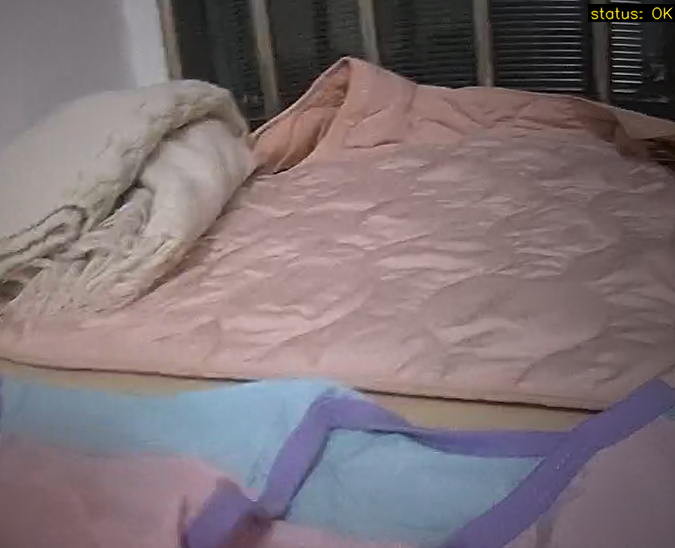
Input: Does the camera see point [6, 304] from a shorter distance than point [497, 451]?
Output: no
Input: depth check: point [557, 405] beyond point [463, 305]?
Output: no
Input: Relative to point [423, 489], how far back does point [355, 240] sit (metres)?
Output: about 0.260 m
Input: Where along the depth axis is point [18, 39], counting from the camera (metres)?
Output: about 0.705 m
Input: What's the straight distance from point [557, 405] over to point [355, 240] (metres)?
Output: about 0.224 m
